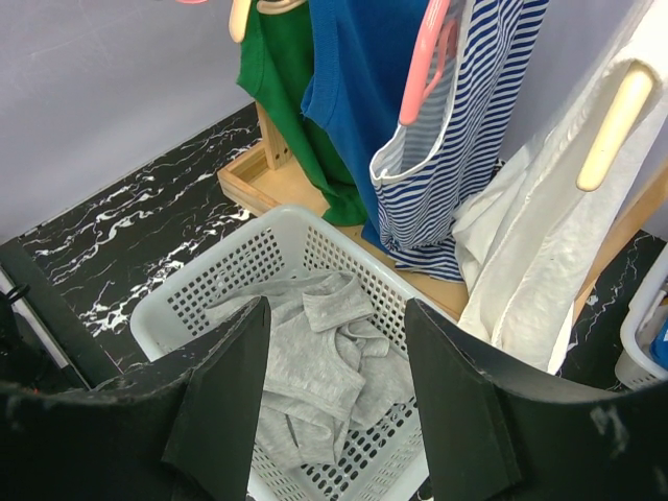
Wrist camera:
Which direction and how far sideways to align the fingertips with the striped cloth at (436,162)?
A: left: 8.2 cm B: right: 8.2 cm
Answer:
B
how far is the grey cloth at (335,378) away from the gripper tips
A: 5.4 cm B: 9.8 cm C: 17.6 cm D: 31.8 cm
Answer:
D
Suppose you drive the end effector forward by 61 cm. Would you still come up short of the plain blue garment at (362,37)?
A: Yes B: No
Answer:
B
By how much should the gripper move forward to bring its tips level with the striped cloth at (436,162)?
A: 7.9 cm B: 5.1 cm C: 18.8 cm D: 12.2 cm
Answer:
C
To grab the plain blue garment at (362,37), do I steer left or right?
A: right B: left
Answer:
A
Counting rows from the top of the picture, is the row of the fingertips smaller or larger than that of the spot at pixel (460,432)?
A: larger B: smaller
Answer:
B
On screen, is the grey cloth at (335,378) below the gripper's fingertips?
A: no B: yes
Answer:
B
